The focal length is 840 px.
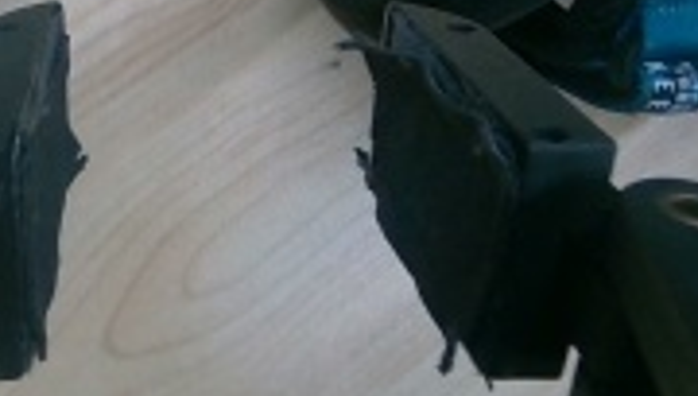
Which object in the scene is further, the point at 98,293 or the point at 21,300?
the point at 98,293

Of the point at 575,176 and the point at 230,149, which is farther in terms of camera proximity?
the point at 230,149

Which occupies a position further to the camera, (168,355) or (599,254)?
(168,355)

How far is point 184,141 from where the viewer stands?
7.64 inches

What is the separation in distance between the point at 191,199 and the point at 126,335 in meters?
0.034

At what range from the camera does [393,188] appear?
0.111 m

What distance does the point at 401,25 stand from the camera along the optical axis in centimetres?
10.9

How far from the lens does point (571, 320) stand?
0.293 ft

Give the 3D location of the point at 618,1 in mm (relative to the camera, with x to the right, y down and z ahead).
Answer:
(54, -41, 183)

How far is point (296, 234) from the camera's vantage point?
20.2 cm

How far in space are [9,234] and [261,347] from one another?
0.127 metres

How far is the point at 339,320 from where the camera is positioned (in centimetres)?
20.5

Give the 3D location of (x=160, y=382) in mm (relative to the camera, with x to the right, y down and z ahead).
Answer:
(-43, 42, 193)

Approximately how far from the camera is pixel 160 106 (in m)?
0.192

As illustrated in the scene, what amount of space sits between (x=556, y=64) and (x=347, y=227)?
0.193 ft

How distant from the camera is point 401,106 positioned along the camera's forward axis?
0.106m

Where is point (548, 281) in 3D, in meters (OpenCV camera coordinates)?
(0.018, 0.008, 0.088)

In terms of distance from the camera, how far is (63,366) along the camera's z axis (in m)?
0.186

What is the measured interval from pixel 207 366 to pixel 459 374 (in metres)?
0.060

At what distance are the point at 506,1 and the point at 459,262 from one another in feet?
0.269

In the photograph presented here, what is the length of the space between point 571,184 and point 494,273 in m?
0.011
